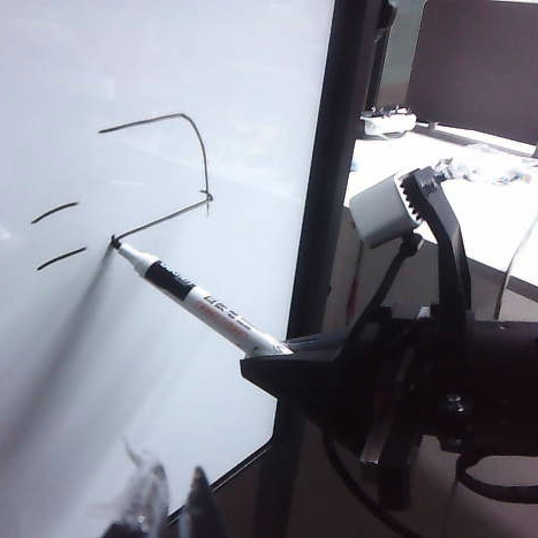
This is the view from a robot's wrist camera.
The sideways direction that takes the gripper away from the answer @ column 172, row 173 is right.
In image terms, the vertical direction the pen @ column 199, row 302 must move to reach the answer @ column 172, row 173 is up.
